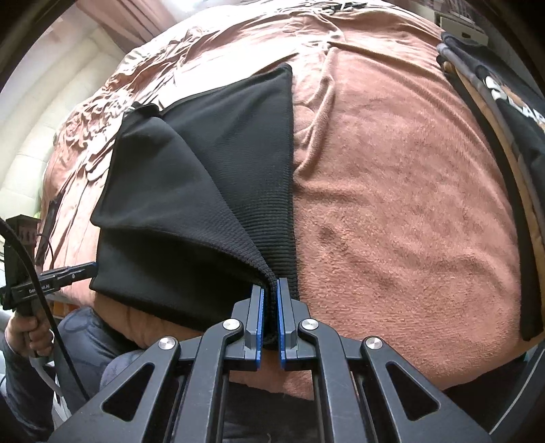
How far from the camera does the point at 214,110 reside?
0.228 m

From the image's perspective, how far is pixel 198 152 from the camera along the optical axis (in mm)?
203

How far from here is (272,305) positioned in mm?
113

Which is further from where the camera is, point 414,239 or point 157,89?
point 157,89

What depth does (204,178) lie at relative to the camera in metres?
0.171

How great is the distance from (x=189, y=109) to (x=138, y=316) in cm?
26.9

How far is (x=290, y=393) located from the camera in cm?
12.3

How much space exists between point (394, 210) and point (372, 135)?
0.264 ft

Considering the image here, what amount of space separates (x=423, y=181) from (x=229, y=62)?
15.96 inches

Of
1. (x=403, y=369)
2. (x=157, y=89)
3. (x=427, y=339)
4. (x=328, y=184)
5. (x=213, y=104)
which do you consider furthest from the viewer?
(x=157, y=89)

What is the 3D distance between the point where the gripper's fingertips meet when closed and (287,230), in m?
0.042

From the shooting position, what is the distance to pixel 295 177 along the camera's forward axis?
0.173 metres

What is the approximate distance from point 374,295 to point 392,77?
10.46 inches

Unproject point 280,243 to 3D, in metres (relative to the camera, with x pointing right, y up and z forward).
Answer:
(0.007, -0.009, 0.142)

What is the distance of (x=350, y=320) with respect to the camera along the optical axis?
0.424 feet

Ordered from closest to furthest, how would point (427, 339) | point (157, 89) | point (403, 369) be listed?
point (403, 369) → point (427, 339) → point (157, 89)

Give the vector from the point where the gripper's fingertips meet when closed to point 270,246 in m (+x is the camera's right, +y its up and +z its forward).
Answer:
(-0.001, 0.026, 0.012)

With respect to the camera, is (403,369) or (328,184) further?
(328,184)

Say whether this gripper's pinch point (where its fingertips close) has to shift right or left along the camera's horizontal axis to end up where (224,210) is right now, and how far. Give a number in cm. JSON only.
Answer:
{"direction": "left", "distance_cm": 3.3}

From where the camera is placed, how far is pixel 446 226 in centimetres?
12.7

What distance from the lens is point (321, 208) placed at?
163 millimetres

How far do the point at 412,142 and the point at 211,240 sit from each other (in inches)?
7.71

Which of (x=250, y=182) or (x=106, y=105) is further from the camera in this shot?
(x=106, y=105)

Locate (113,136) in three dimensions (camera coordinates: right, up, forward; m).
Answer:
(-0.415, 0.250, 0.420)

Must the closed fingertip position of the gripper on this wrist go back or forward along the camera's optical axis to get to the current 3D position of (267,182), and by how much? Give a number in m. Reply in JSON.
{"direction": "forward", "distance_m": 0.037}

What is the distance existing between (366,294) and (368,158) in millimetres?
115

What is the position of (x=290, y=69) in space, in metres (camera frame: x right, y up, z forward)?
(0.028, 0.222, 0.235)
